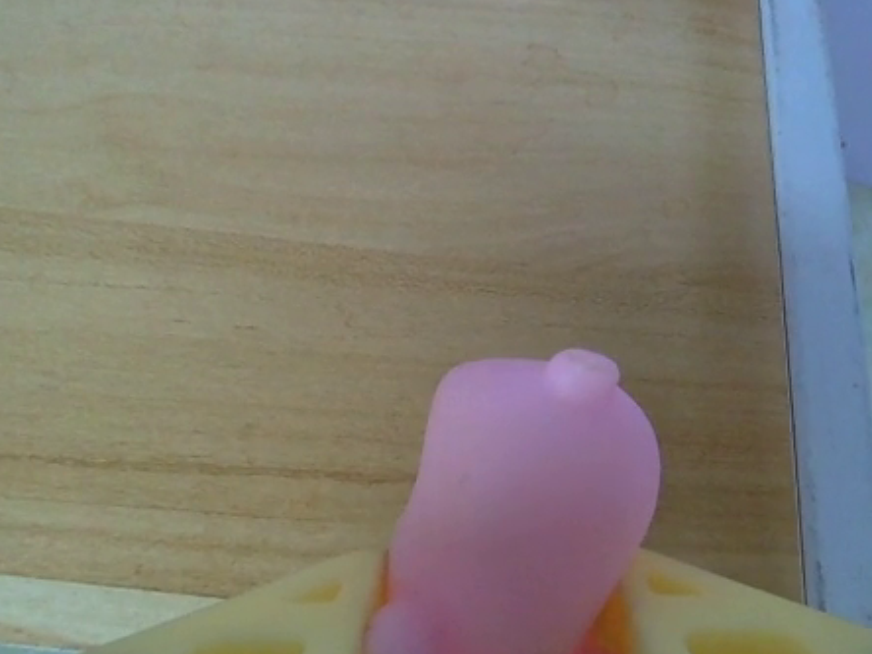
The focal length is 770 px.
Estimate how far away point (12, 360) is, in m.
0.14
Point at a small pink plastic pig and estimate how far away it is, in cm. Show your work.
Location: (521, 529)
Edges: (396, 526), (624, 571)
Apparent size = √((624 - 396)² + (571 - 526)²) = 232 px
Physical size ≈ 2.4 cm
Depth = focal length · physical size / apparent size = 770 · 2.4 / 232 = 8.0 cm
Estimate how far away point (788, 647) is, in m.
0.07
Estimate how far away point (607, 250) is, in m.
0.15
